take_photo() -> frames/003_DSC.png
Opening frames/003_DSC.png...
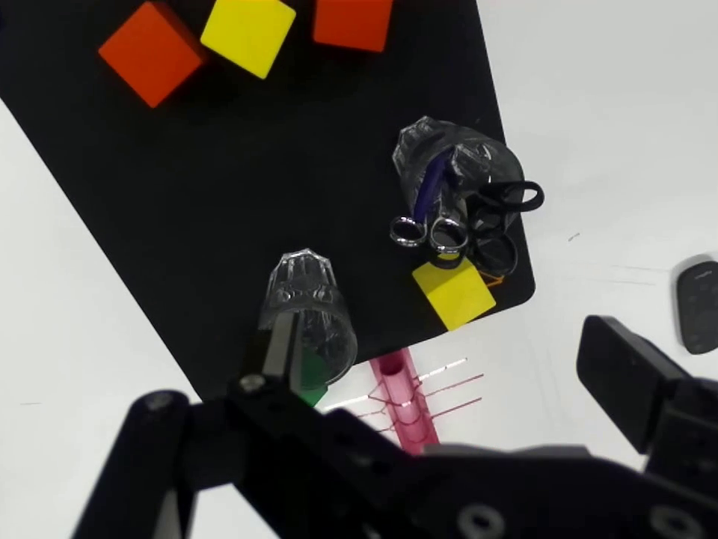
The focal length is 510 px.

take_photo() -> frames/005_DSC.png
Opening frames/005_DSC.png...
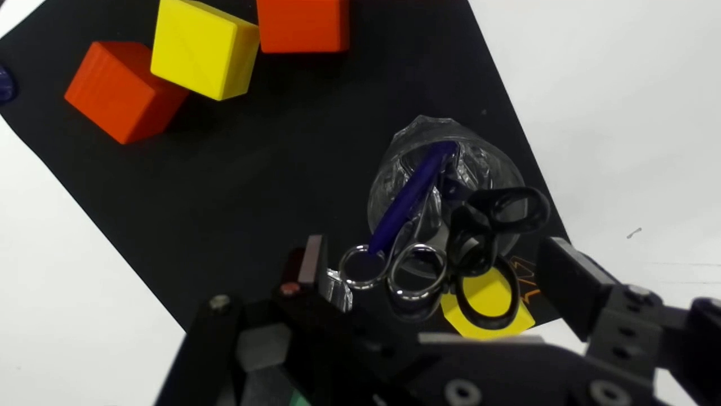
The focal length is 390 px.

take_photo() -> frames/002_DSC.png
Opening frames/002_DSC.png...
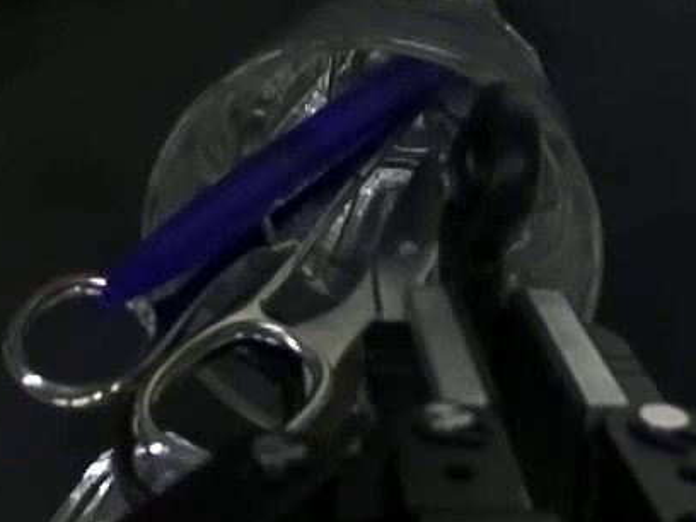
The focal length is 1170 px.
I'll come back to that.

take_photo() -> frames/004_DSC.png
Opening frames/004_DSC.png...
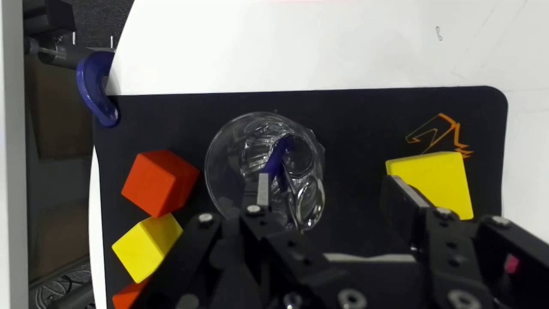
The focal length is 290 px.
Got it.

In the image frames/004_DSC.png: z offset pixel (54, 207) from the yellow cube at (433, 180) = 11.3 inches
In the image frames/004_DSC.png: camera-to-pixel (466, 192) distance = 8.4 inches
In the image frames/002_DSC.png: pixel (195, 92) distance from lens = 12.4 inches
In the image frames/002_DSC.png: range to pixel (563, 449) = 5.6 inches
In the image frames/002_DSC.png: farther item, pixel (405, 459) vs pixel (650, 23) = pixel (650, 23)
